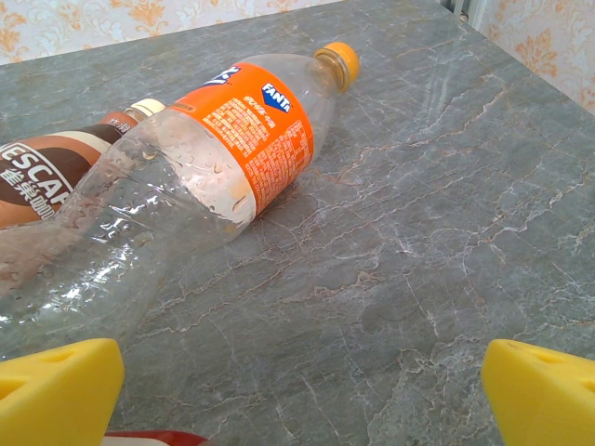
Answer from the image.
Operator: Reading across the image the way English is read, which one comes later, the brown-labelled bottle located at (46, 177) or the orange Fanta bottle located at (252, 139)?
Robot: The orange Fanta bottle.
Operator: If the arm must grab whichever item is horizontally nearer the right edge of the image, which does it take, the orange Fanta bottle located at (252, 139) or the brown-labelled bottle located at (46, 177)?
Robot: The orange Fanta bottle.
